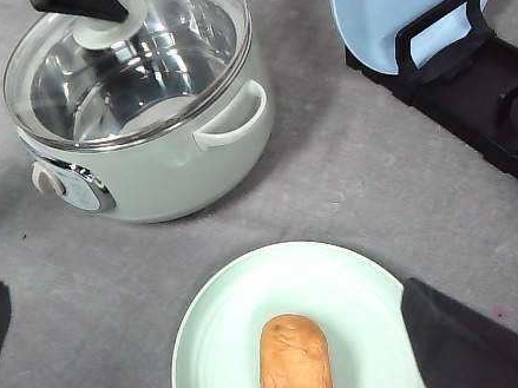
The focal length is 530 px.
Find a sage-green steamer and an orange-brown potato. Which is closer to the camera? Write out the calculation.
Sage-green steamer: at (174, 172), depth ≈ 45.6 cm
Orange-brown potato: at (296, 376), depth ≈ 37.3 cm
Compare the depths: 37.3 < 45.6
Answer: orange-brown potato
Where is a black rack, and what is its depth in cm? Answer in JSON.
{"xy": [485, 94], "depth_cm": 52.1}
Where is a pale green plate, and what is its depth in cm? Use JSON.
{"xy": [225, 341], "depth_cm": 44.3}
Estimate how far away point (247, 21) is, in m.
0.472
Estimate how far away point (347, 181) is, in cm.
51.3
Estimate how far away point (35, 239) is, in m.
0.564
